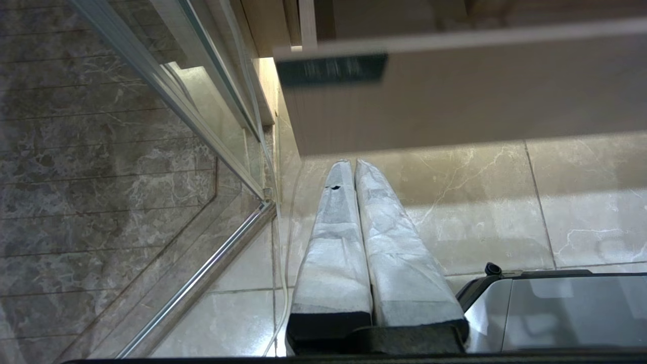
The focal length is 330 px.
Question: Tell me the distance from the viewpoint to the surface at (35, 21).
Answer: 78.5 centimeters

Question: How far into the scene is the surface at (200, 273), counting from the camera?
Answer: 62.0 centimeters

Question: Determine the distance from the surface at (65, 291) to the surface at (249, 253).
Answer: 35.1 centimeters

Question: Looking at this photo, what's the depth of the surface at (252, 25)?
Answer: 49.0 centimeters

